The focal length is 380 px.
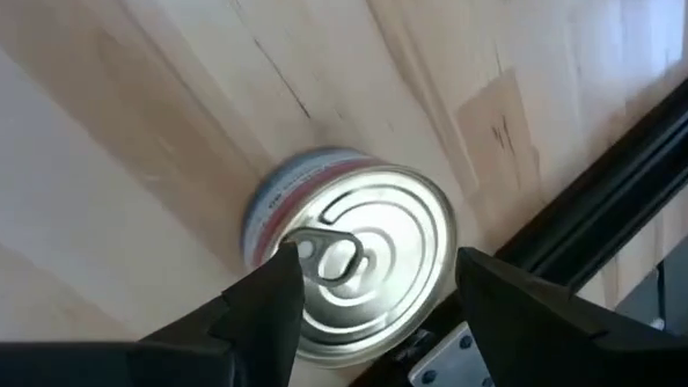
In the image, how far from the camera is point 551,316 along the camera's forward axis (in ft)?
0.214

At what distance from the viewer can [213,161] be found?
0.474 feet

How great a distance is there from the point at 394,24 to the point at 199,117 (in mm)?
88

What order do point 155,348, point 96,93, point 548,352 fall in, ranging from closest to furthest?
point 155,348
point 548,352
point 96,93

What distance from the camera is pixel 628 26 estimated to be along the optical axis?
0.227 m

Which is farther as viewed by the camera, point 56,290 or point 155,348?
point 56,290

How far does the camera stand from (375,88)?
6.48 inches

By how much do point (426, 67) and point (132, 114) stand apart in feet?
0.401

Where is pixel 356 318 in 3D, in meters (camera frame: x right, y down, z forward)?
(0.005, 0.049, 0.148)

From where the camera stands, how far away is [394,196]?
14.1cm

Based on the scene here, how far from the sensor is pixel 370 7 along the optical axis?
0.499ft

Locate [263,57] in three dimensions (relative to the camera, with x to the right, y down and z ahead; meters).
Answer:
(-0.030, -0.050, 0.141)

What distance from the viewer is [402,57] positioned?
0.166 m

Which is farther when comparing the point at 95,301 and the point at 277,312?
the point at 95,301

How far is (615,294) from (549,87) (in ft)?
0.780

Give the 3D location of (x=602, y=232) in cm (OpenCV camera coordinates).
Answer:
(18.4, 2.8, 26.3)

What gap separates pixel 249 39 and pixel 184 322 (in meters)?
0.106

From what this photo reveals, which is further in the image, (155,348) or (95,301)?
(95,301)

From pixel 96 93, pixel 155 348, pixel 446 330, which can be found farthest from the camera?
pixel 446 330

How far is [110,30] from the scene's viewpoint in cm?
11.8

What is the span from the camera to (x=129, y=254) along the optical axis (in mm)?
141

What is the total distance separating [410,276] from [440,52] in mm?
102

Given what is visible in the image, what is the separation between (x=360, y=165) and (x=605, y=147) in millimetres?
215
